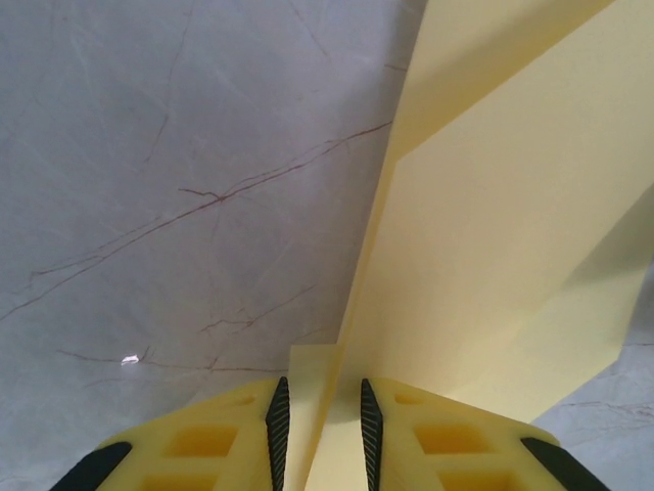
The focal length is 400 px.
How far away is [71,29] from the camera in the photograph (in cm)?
6.5

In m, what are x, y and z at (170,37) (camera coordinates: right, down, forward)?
(-0.026, -0.036, 0.069)

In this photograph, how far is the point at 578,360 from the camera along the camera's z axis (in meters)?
0.12

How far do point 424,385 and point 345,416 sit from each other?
0.02 metres

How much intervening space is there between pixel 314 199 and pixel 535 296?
6.8cm

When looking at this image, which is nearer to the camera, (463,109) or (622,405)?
(463,109)

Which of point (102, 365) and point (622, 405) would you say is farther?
point (622, 405)

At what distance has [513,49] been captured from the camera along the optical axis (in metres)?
0.08

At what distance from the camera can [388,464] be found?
0.07 m

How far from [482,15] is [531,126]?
2.6cm

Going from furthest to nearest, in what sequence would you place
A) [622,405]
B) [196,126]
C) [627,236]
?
[622,405]
[627,236]
[196,126]

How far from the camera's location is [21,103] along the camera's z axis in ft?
0.22

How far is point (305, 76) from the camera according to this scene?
0.08 meters

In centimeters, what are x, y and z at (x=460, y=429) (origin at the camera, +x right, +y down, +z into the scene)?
(2.4, 3.2, 6.9)

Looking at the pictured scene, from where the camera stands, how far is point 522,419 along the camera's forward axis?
12.7 cm

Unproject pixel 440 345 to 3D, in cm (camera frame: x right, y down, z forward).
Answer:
(3.0, 2.5, 10.1)

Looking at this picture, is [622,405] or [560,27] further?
[622,405]

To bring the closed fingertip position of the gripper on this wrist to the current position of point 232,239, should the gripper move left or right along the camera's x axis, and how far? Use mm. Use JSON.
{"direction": "left", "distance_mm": 19}

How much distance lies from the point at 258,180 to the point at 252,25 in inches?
1.11

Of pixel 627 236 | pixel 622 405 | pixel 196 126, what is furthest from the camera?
pixel 622 405

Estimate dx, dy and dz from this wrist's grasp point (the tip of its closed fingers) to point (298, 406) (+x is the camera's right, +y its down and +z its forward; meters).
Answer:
(-0.006, 0.005, 0.008)

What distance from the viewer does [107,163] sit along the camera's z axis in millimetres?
73

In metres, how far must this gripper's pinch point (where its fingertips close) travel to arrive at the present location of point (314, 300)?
0.02

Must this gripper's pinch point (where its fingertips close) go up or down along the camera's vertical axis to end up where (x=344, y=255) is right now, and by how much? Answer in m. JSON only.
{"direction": "up", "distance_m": 0.033}

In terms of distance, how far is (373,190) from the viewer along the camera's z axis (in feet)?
0.29

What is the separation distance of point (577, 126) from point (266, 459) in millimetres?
99

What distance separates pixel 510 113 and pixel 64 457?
0.13m
